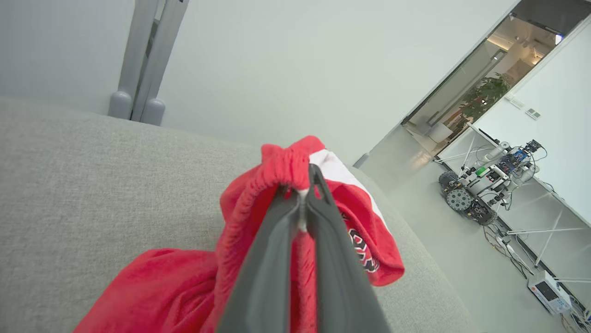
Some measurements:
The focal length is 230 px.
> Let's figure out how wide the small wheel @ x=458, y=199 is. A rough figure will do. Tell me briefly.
Maybe 211 mm.
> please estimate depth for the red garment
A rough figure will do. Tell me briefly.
Its depth is about 152 mm.
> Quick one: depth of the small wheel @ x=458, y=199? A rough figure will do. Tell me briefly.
The camera is 2180 mm from the small wheel @ x=458, y=199.
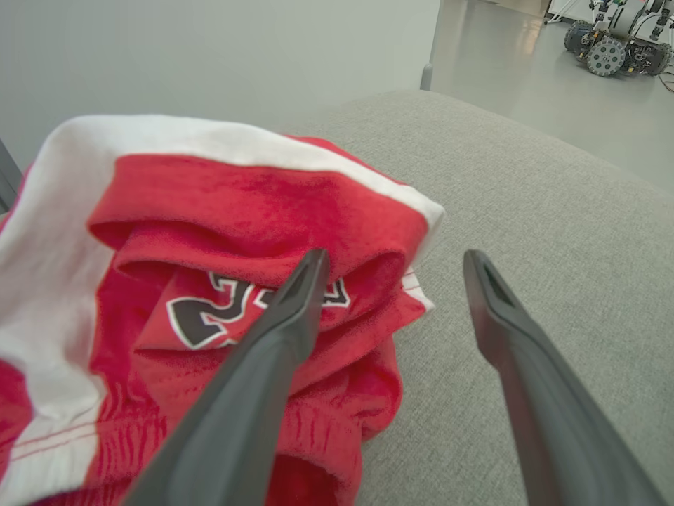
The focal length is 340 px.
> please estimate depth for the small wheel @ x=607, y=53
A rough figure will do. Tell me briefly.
Its depth is about 1994 mm.
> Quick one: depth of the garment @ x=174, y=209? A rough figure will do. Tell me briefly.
The camera is 85 mm from the garment @ x=174, y=209.
